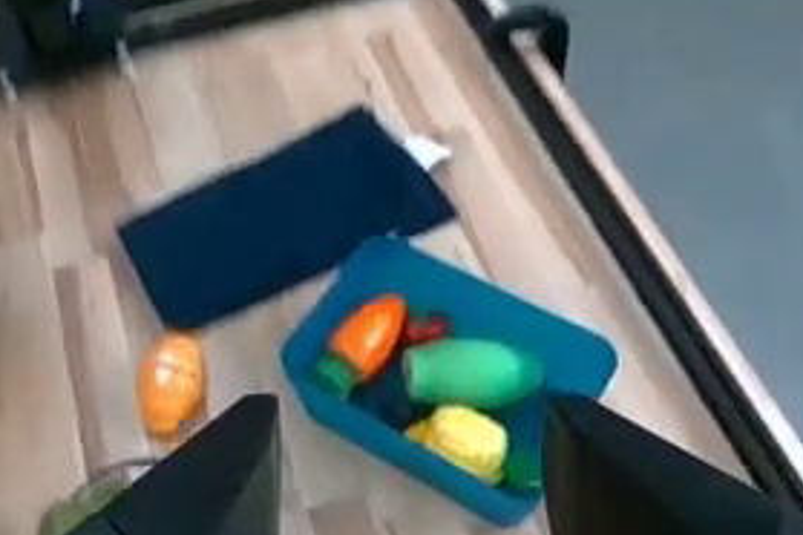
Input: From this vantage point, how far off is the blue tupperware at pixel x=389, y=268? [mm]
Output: I'd estimate 653 mm.
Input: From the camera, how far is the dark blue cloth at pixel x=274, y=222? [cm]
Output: Around 72.4 cm.
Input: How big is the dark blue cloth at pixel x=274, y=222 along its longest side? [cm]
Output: It's 22.9 cm long.
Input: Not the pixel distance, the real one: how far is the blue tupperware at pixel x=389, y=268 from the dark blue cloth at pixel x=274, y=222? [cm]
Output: approx 11.6 cm
